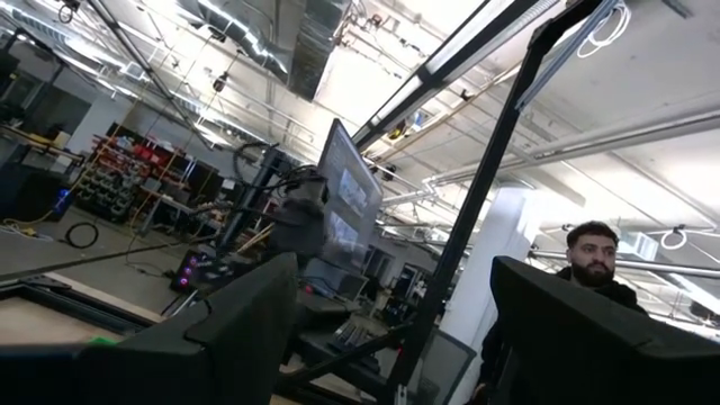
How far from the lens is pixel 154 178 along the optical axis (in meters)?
4.111

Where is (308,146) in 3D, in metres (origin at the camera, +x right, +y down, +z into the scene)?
(-0.716, -0.777, 4.802)

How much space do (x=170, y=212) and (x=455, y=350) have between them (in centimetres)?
355.5

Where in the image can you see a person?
(591, 264)

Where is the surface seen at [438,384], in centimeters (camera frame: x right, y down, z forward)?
(38.6, 91.7, 186.5)

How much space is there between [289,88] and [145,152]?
189.9cm

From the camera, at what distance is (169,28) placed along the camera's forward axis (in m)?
3.890

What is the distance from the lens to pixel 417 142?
4.022 meters

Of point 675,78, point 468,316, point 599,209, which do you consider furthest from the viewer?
point 599,209

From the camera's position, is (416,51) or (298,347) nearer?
(298,347)

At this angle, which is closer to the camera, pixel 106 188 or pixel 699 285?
pixel 699 285

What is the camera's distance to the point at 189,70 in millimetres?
4246

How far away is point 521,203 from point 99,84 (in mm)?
4754

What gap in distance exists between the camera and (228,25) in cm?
305.7

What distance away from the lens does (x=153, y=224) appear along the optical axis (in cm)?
407.3

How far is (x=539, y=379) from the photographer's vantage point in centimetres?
8.4

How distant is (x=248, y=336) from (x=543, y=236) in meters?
4.675

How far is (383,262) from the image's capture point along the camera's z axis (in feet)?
13.818
